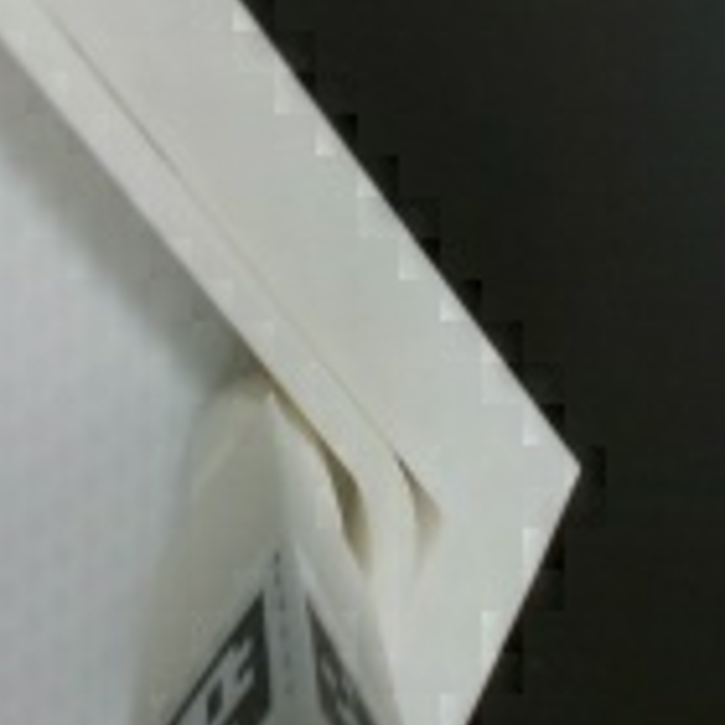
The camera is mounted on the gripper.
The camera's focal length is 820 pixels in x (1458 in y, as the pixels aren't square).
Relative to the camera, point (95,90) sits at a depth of 14.3 cm.
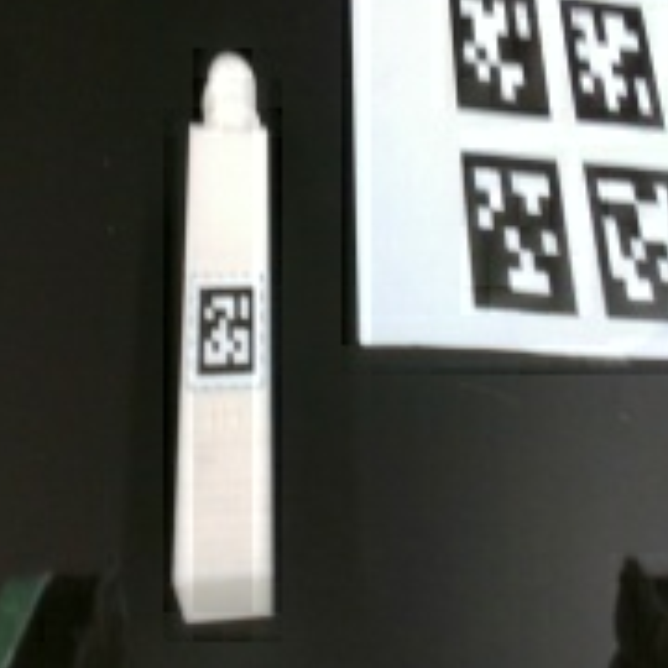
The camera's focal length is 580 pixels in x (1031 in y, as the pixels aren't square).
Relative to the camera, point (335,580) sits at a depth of 22.2 cm.
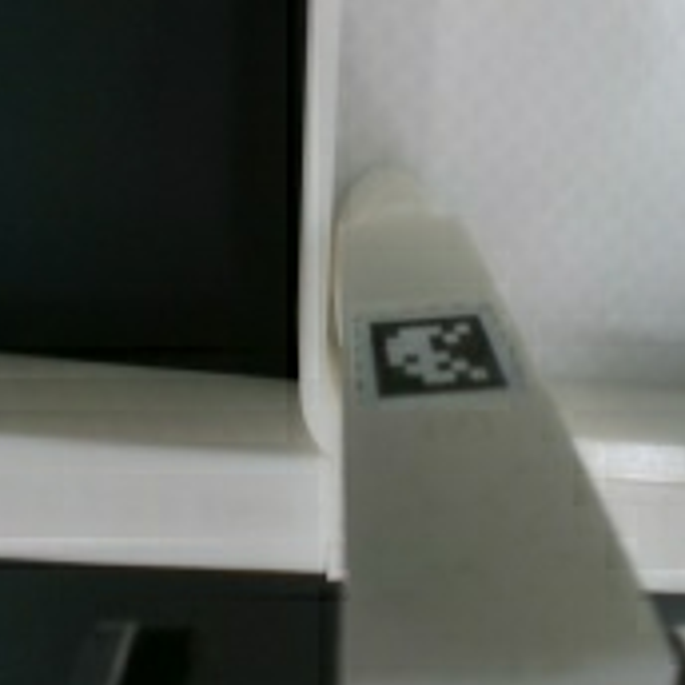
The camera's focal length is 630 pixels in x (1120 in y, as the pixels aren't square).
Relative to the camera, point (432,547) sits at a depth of 8.0 cm.
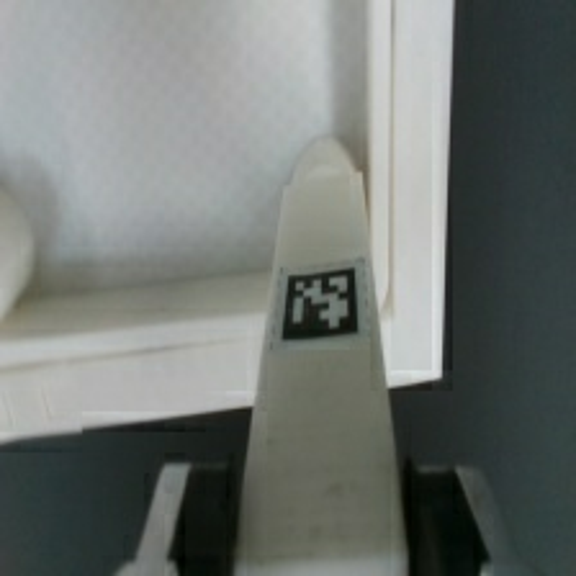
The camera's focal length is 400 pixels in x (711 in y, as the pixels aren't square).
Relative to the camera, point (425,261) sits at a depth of 17.2 cm.
